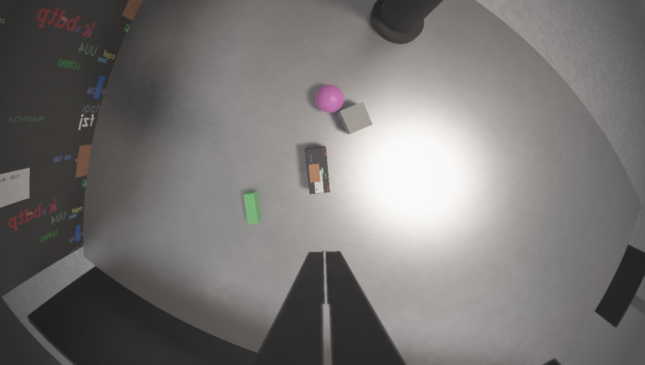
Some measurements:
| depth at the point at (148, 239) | 42 centimeters |
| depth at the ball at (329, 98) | 34 centimeters |
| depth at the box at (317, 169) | 37 centimeters |
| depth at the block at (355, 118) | 36 centimeters |
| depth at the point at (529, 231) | 44 centimeters |
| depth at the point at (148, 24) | 35 centimeters |
